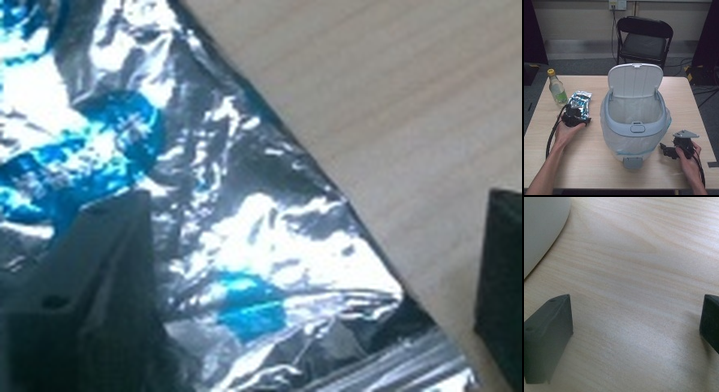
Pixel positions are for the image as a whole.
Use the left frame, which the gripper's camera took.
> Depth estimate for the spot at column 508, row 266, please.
0.085 m.
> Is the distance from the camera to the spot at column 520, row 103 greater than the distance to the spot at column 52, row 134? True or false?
True.
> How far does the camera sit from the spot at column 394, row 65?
0.132 m.
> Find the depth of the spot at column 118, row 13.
0.107 m.
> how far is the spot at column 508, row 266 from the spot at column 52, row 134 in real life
0.067 m.
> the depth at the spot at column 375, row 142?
0.124 m.
